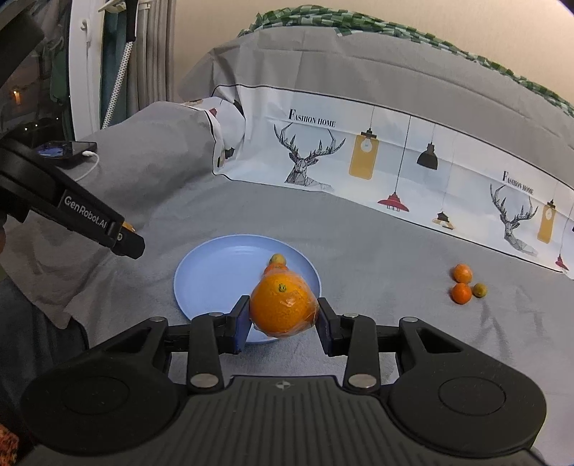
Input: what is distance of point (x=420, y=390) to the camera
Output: 5 centimetres
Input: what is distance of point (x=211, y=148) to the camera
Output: 60 centimetres
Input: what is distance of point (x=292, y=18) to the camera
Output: 61 centimetres
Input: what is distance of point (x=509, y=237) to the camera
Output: 55 centimetres
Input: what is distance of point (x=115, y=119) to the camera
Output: 74 centimetres
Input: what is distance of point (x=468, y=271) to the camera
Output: 42 centimetres
